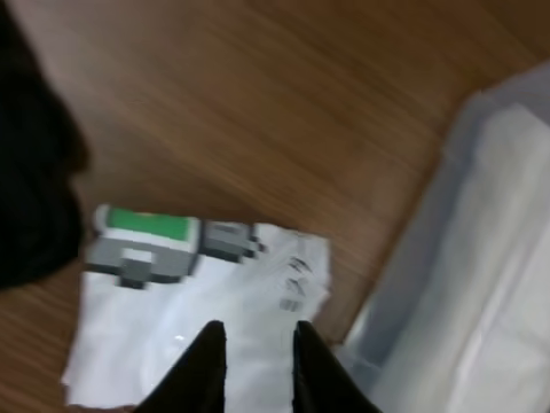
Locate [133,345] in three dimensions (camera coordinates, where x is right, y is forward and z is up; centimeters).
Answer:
(-9.4, 24.3, -9.3)

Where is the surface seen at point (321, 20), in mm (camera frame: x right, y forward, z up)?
(40, 321, 160)

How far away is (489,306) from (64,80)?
1.236 ft

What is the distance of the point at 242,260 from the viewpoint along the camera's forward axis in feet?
0.90

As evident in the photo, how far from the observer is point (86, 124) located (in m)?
0.27

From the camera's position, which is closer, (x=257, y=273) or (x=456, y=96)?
(x=257, y=273)

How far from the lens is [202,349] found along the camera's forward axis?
7.6cm

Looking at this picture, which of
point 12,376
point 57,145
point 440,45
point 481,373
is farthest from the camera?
point 440,45

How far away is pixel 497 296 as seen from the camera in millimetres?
316

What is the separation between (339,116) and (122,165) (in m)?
0.19

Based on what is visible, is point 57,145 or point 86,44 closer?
point 57,145

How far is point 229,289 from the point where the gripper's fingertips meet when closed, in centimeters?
17.8

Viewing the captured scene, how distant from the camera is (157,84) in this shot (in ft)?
0.92

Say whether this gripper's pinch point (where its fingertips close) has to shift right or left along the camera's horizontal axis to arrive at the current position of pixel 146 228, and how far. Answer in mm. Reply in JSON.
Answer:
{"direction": "left", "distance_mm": 82}

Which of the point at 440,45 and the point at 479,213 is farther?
the point at 440,45

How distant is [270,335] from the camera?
0.27 meters

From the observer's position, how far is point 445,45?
1.184 feet

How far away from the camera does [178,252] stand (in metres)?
0.25

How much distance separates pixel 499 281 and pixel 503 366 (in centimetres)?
7.5

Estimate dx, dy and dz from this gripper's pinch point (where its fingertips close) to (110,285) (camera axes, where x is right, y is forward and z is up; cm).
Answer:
(-10.2, 14.1, -1.7)

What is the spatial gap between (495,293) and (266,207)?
0.673 feet

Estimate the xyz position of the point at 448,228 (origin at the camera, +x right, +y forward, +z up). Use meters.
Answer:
(0.163, 0.355, -0.021)

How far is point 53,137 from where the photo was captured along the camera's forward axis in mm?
229

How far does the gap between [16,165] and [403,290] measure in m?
0.32

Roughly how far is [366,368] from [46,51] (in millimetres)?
366

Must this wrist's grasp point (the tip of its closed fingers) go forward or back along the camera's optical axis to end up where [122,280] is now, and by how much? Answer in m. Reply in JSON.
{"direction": "forward", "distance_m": 0.142}

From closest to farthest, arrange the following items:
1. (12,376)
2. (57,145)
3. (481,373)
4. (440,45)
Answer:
(57,145), (12,376), (481,373), (440,45)
